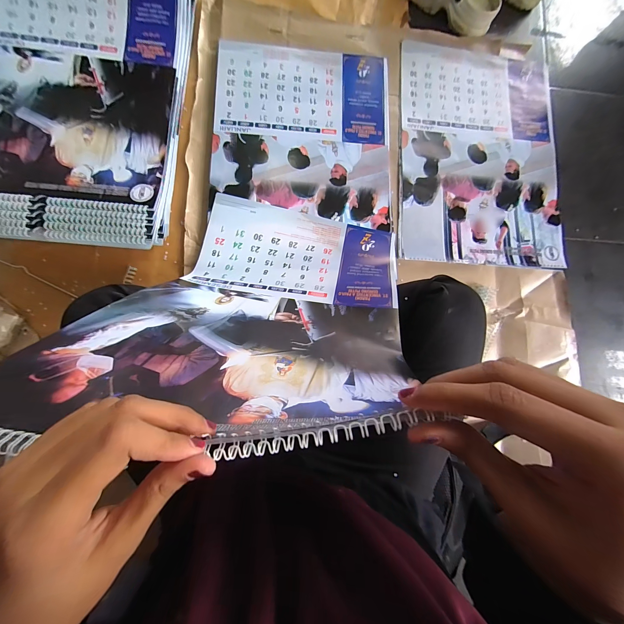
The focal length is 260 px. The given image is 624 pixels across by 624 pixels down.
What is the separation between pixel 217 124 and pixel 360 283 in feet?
1.495

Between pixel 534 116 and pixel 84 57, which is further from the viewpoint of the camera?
pixel 534 116

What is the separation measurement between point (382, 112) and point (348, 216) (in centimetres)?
26.3

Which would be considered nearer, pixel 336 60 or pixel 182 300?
pixel 182 300

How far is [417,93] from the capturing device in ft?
2.029

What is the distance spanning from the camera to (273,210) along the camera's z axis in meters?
0.543

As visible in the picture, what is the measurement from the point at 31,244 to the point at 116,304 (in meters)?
0.358

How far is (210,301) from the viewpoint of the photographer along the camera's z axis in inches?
16.11

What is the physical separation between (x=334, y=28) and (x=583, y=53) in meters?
0.676

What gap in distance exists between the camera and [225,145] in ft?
1.810

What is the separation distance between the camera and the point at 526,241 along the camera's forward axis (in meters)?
0.606

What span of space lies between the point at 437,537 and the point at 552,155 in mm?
839

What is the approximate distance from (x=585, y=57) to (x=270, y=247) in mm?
989

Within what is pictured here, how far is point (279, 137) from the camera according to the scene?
1.849 ft

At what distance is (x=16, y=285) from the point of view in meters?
0.502

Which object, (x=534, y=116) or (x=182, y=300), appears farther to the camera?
(x=534, y=116)

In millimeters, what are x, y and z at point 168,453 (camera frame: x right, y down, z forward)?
(-70, 70, 129)

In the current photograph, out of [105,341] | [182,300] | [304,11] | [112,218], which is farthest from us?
[304,11]

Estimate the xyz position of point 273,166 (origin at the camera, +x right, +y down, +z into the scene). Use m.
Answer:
(-0.081, -0.307, 0.556)

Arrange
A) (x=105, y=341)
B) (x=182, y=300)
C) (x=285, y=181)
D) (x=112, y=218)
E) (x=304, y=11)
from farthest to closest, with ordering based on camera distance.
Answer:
(x=304, y=11)
(x=285, y=181)
(x=112, y=218)
(x=182, y=300)
(x=105, y=341)

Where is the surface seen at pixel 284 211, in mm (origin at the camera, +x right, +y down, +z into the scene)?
(-57, -208, 546)

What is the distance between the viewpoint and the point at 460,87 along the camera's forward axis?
2.068 feet

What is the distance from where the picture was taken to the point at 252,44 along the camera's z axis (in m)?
0.582
